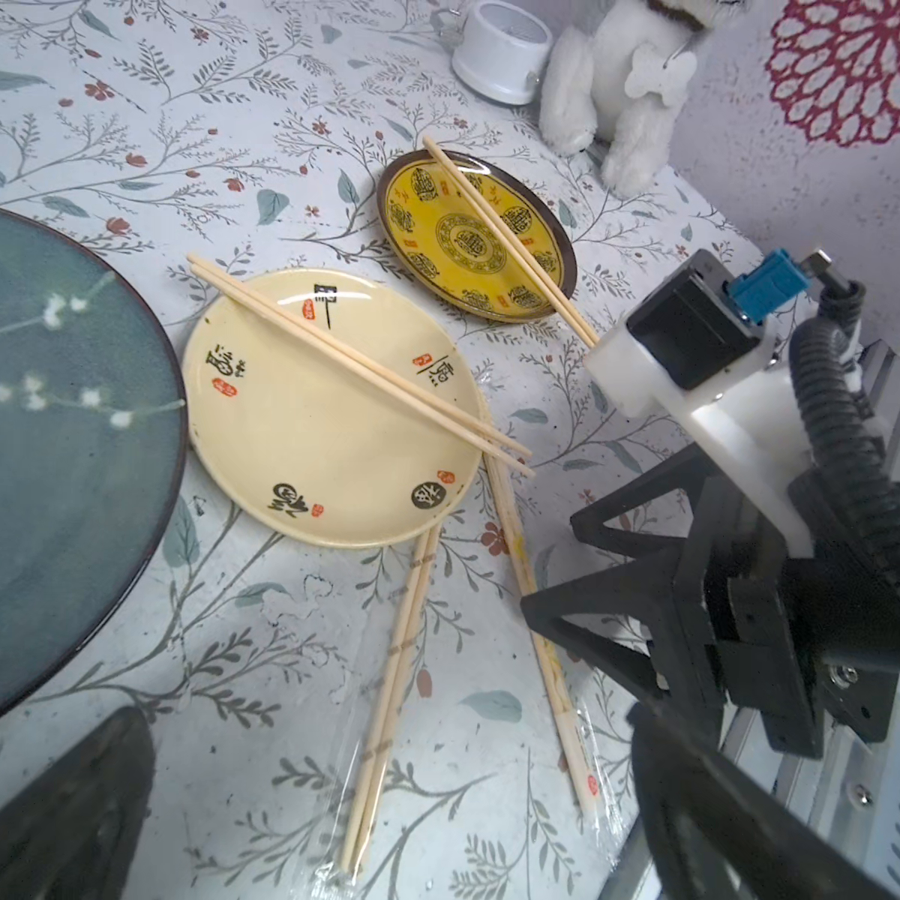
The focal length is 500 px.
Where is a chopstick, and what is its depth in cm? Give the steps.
Pixel: (476, 433)
Endpoints: (190, 264), (498, 445)
Span in the image = sqrt((498 - 190)^2 + (445 - 264)^2) = 357 px
Real span ≈ 17.7 cm
Depth = focal length * real span / span in the image = 500 * 17.7 / 357 = 24.8 cm
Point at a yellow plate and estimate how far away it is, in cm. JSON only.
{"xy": [316, 451], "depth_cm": 24.1}
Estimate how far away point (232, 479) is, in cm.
20.7
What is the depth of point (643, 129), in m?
0.434
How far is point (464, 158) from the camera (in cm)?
37.8
